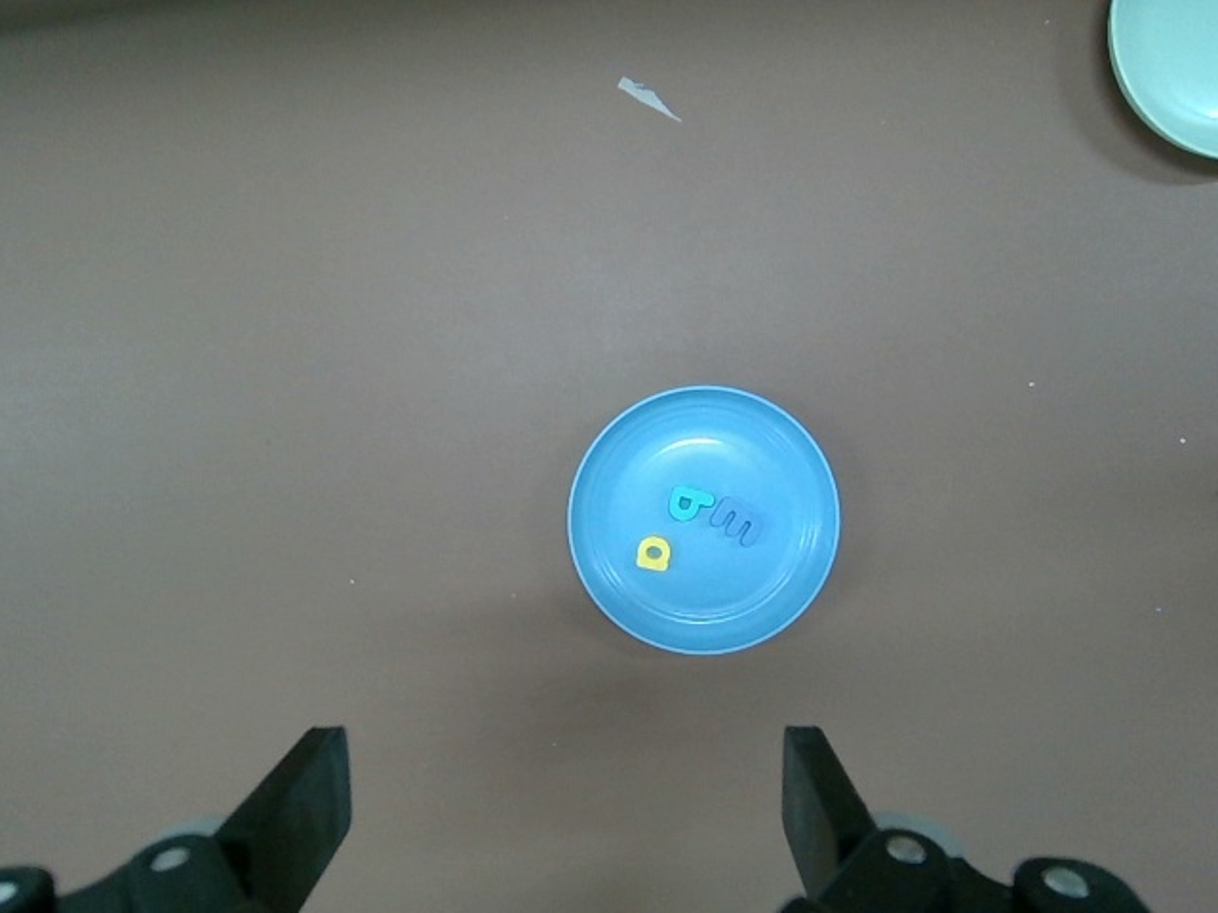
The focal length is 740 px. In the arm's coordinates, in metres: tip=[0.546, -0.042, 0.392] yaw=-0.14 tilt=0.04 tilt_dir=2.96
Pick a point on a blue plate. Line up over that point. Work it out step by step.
Blue plate: at (771, 581)
Spot straight below the gripper: (624, 502)
Error right in the picture ≈ 0.108 m
Error up in the picture ≈ -0.060 m
Picture right, in the arm's axes = (cos(yaw), sin(yaw)) = (cos(-0.14), sin(-0.14)) = (0.990, -0.140)
Picture up, in the arm's axes = (-sin(yaw), cos(yaw)) = (0.140, 0.990)
Move = error right × picture right + error up × picture up = 0.108 × (0.990, -0.140) + (-0.060) × (0.140, 0.990) = (0.099, -0.075) m
Goal = tip + move = (0.546, -0.042) + (0.099, -0.075) = (0.645, -0.117) m
Distance to move = √(0.099² + (-0.075)²) = 0.124 m
Lined up already (within 0.02 m)? 0.124 ≥ 0.02, so no
